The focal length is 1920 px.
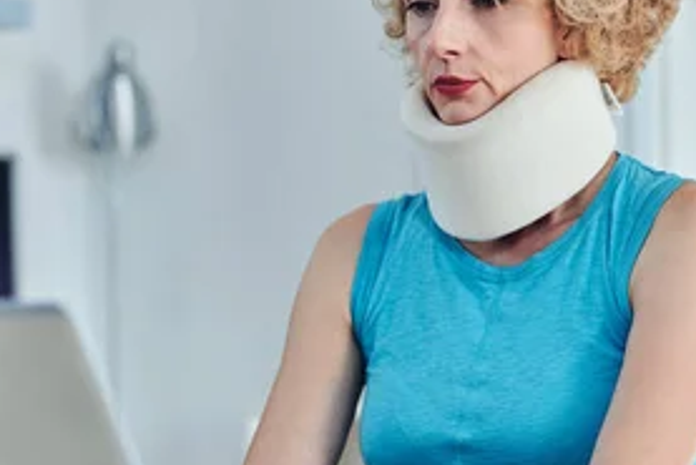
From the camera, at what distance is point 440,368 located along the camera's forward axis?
67.8 inches

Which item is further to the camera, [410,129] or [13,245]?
[13,245]

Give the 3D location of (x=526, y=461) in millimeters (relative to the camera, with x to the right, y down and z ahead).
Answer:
(153, 196, 1638)

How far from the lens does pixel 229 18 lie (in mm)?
3987

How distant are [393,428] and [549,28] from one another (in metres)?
0.40

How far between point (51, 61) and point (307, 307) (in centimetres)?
237

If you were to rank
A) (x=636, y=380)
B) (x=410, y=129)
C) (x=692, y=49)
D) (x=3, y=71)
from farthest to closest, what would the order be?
(x=3, y=71) → (x=692, y=49) → (x=410, y=129) → (x=636, y=380)

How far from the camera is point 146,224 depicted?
13.4ft

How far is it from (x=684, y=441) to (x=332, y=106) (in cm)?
244

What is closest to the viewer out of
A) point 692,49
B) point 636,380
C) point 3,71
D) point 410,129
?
point 636,380

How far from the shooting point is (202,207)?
4012mm

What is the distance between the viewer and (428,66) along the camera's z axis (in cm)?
175

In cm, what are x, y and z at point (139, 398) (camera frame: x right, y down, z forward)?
(-44, 35, 408)

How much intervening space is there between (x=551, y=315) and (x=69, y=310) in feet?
2.89

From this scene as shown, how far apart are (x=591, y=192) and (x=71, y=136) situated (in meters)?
2.47

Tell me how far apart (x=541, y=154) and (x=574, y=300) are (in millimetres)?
137

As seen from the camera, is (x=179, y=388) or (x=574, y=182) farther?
(x=179, y=388)

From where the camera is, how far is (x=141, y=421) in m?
4.09

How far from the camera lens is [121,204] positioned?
413 cm

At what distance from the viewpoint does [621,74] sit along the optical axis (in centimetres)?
186

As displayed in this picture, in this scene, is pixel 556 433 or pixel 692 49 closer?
pixel 556 433

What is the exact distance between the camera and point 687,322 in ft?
5.03

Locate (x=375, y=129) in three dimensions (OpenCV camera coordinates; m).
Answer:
(0.05, -0.20, 3.77)
